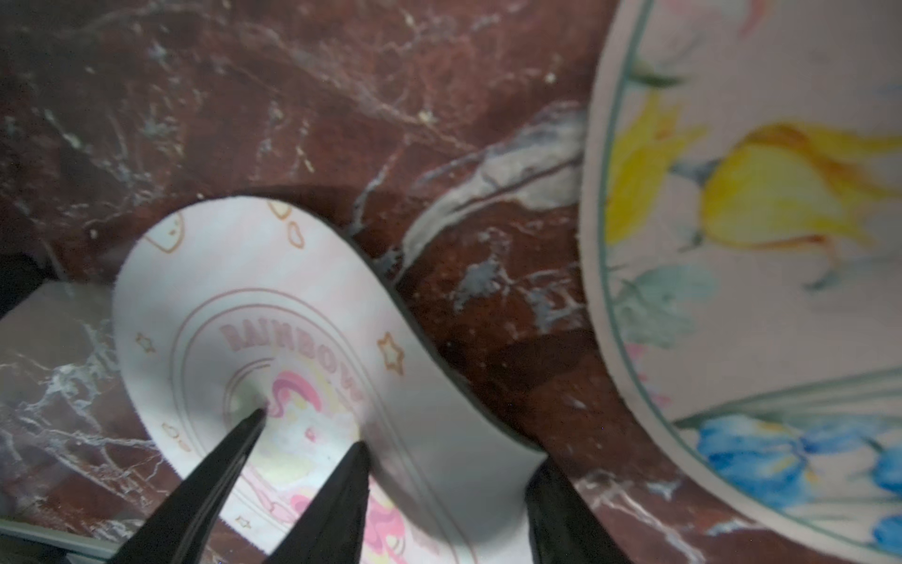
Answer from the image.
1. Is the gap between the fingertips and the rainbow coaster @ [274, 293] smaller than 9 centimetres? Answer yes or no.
Yes
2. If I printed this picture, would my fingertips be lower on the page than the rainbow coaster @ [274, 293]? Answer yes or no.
Yes
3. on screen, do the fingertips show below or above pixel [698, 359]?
Below
